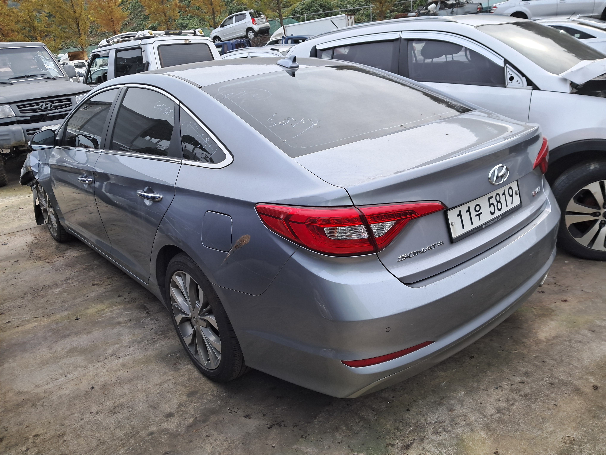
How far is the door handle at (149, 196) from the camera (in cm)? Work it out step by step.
Edge pixels: (136, 193), (162, 198)
Actual span ≈ 11.9 cm
Span in pixels = √((162 - 136)² + (198 - 193)²) = 26 px
Focal length ≈ 470 px
Distance from the camera = focal length × actual span / span in pixels = 470 × 11.9 / 26 = 215.1 cm
